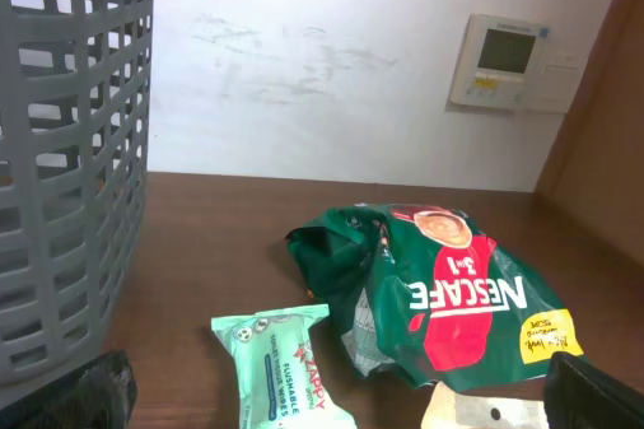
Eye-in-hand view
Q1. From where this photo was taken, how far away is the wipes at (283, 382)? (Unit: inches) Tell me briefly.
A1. Maybe 9.6 in.

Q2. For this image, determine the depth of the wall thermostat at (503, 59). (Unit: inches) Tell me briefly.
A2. 23.5 in, roughly.

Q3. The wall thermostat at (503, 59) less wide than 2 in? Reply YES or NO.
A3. NO

